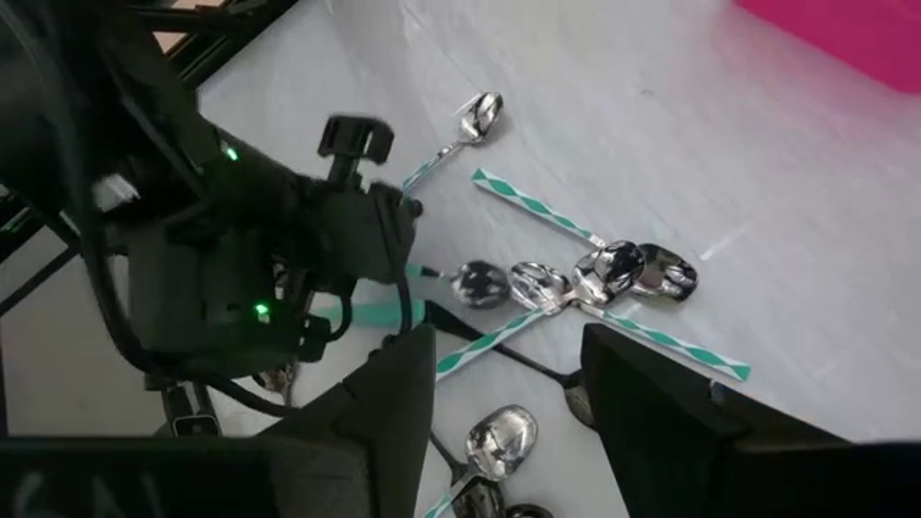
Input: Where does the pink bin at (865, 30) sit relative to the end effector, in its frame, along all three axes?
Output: Right 262 mm, up 92 mm, forward 252 mm.
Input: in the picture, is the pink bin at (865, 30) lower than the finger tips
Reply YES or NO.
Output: NO.
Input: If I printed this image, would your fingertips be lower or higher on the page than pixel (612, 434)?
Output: Higher.
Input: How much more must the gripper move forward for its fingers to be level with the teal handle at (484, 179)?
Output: 312 mm.
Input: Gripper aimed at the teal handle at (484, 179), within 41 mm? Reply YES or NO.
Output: YES.
